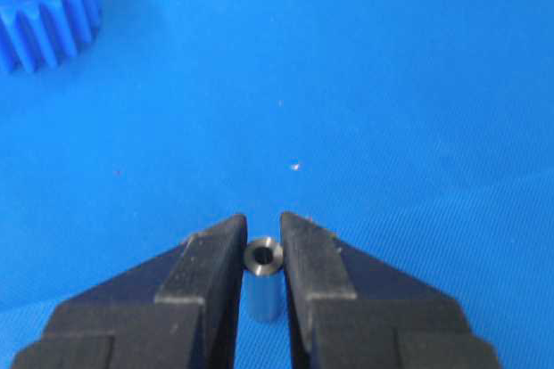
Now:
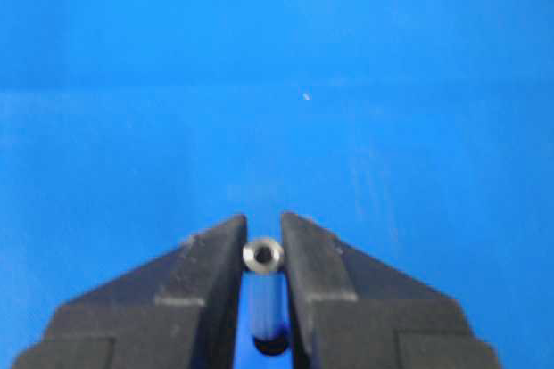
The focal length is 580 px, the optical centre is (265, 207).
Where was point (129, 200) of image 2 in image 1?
out of view
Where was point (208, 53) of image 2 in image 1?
out of view
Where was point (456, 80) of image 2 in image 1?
out of view
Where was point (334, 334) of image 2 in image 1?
on the gripper
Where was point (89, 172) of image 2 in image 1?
out of view
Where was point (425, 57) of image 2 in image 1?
out of view
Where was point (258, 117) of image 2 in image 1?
out of view
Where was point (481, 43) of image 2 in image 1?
out of view
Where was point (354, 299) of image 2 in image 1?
on the gripper
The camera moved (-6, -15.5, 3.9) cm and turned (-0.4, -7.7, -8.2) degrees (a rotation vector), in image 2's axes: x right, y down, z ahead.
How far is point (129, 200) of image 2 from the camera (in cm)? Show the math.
In image 1: out of view, so can't triangulate
Estimated depth ≈ 26.4 cm
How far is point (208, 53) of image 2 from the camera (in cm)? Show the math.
In image 1: out of view, so can't triangulate
Estimated depth ≈ 30.2 cm
